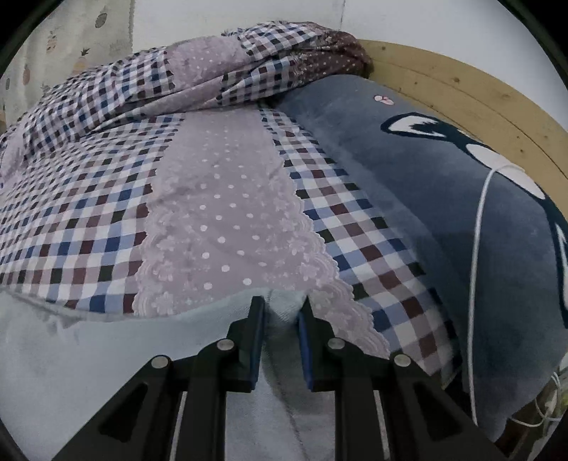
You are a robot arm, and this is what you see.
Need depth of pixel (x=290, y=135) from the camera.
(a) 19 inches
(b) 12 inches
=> a
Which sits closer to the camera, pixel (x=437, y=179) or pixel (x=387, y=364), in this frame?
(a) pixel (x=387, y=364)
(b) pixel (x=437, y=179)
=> a
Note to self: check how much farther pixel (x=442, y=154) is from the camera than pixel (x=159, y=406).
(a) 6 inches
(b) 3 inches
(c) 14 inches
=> a
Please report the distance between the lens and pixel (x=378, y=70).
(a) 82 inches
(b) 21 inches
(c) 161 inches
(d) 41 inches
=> b
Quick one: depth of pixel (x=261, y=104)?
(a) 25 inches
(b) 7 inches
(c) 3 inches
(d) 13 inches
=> a
